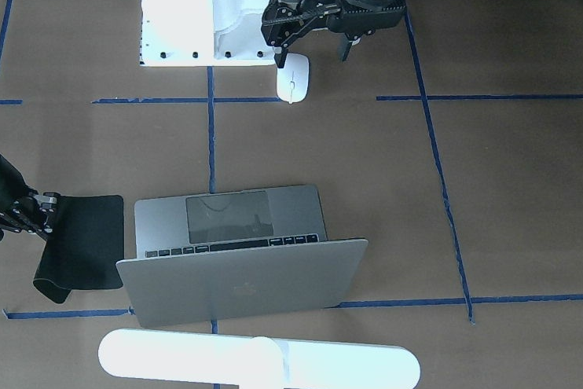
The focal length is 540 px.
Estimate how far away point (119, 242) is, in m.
0.88
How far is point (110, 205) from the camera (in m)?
0.90
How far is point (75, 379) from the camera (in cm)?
78.3
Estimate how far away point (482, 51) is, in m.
1.07
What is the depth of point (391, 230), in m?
0.91
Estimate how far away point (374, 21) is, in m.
0.57
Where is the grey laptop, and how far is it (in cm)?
(235, 257), 65.3 cm
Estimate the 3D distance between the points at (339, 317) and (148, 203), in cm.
36.1
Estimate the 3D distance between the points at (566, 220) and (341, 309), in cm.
43.1
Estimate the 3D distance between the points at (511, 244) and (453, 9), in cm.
53.2
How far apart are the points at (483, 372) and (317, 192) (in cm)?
38.4
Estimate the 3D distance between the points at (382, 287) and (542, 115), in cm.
48.1
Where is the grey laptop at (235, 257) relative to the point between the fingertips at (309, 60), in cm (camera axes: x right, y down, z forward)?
-9.9, 26.5, -8.5
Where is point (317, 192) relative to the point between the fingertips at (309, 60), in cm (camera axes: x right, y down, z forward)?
3.2, 16.1, 18.8
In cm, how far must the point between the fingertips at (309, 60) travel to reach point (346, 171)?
26.3
